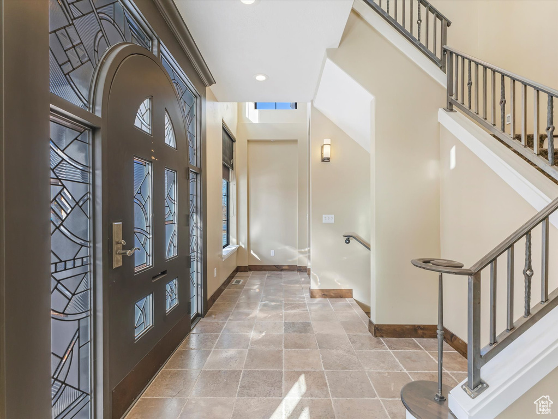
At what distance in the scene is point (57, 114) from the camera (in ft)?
3.68

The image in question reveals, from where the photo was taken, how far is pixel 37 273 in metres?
0.98

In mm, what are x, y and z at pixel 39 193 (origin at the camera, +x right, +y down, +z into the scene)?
(-897, -60, 988)

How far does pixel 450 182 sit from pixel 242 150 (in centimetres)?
396

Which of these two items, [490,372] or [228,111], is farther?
[228,111]

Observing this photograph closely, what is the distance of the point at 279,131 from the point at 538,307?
15.8 ft

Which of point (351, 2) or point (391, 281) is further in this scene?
point (391, 281)

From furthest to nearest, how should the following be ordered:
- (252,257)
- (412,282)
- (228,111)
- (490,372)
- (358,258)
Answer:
(252,257) → (228,111) → (358,258) → (412,282) → (490,372)

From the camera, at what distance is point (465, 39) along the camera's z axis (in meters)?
3.12

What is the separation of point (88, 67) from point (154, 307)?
1542 millimetres

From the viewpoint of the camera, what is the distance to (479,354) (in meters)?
1.24

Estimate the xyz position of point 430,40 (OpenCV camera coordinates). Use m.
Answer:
(1.74, -1.95, 3.05)

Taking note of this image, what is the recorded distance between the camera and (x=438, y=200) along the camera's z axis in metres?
2.50

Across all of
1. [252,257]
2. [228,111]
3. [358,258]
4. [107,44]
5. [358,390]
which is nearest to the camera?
[107,44]

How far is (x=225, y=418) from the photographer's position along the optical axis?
1.54 metres

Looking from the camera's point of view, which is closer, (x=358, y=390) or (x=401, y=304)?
(x=358, y=390)

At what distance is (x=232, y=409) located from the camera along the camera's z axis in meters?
1.61

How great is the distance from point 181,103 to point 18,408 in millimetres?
2381

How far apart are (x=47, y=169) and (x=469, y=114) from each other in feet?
9.33

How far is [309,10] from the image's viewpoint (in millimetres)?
2049

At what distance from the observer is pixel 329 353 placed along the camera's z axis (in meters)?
2.25

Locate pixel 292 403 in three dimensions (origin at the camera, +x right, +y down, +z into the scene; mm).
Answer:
(81, 1209, 1645)

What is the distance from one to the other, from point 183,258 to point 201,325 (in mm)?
849
